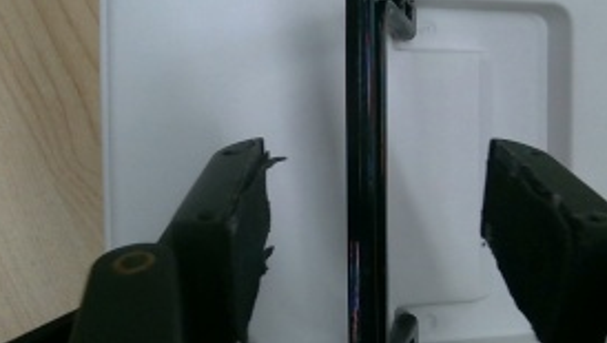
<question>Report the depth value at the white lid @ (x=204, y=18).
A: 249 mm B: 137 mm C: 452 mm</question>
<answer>B</answer>
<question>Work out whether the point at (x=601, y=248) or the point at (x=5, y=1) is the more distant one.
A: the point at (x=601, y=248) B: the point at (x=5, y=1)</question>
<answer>B</answer>
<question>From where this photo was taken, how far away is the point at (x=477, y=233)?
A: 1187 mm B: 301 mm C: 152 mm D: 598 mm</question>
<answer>C</answer>
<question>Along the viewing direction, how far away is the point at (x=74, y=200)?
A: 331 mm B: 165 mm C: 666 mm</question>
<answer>B</answer>
